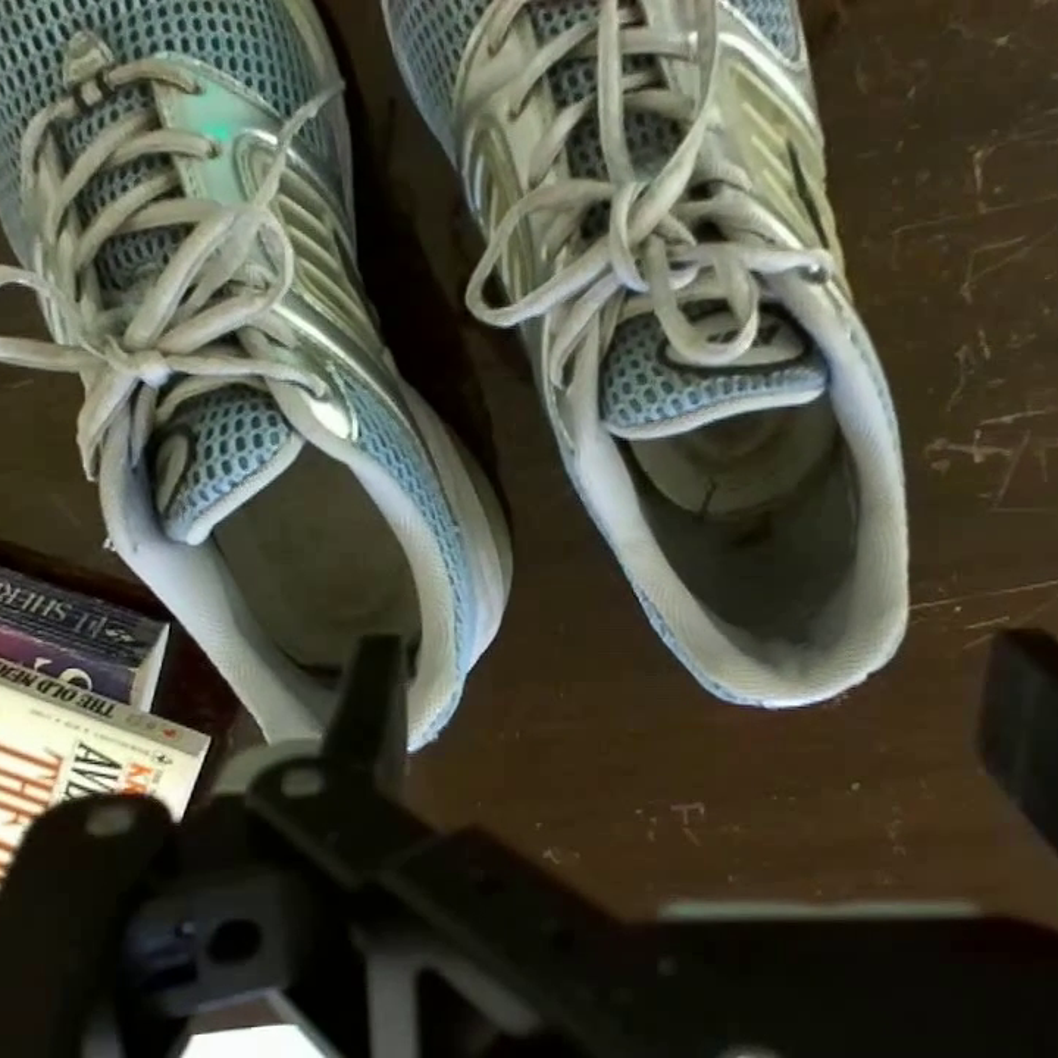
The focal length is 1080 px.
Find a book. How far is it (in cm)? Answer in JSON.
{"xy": [77, 637], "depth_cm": 35.5}
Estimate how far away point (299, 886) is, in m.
0.11
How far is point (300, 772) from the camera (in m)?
0.12
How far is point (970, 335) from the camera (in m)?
0.33
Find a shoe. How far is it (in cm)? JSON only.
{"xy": [619, 115], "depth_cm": 22.6}
